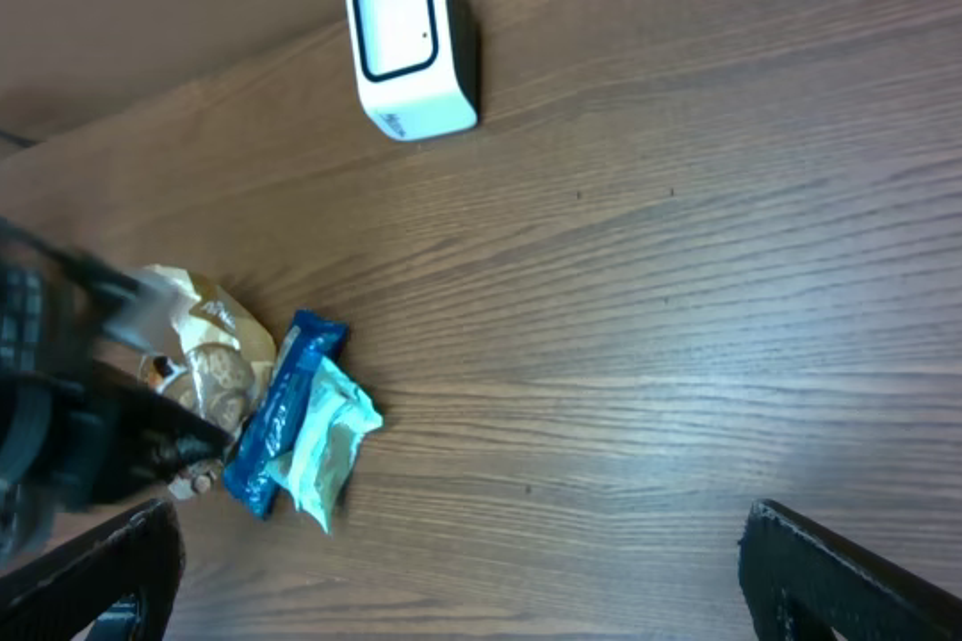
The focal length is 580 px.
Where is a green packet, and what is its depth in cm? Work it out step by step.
Pixel: (310, 470)
Edge pixels: (295, 505), (356, 384)
Span in the image = sqrt((356 - 295)**2 + (505 - 384)**2) = 136 px
Physical span ~ 11.1 cm
Distance from the camera = focal length * physical span / span in the image = 580 * 11.1 / 136 = 47.3 cm
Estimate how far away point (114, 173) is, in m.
0.746
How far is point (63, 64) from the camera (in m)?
0.712
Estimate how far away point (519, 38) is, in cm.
48.2
